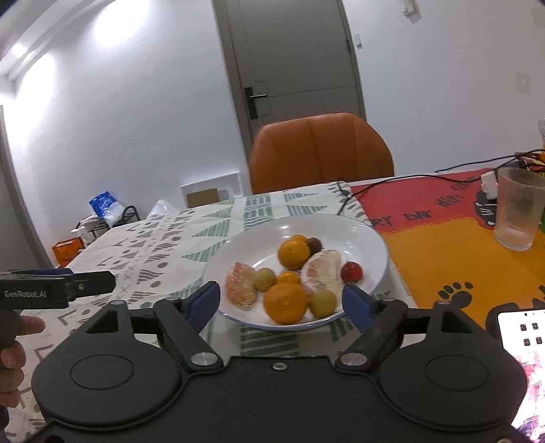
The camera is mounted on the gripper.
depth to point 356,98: 61.0 in
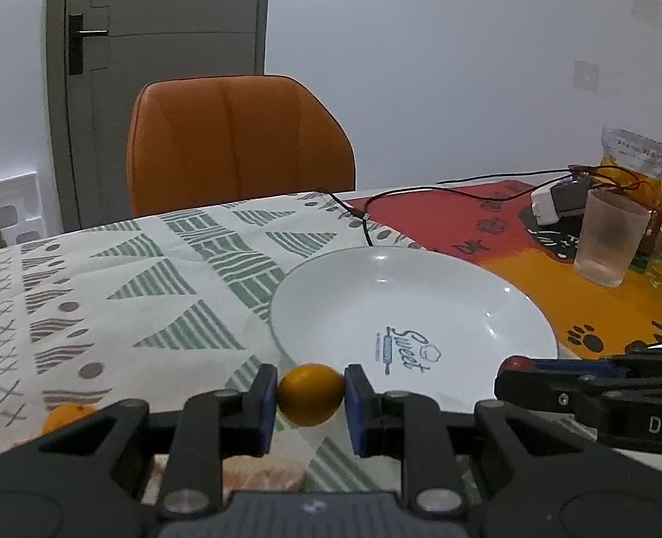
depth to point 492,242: 20.8 in
